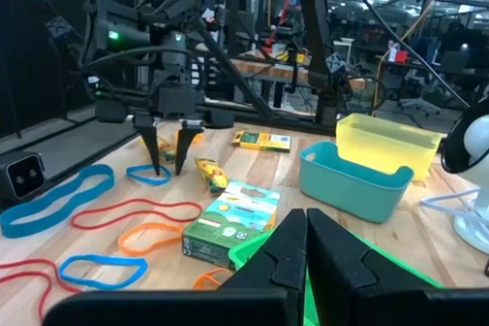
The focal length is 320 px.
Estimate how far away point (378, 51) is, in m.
3.639
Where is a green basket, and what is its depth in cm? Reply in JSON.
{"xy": [241, 252], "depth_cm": 26.1}
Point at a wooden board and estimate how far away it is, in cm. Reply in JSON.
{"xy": [415, 237], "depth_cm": 41.1}
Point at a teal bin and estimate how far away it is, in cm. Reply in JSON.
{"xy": [364, 190], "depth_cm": 41.1}
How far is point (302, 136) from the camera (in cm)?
73.3
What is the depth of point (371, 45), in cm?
364.6
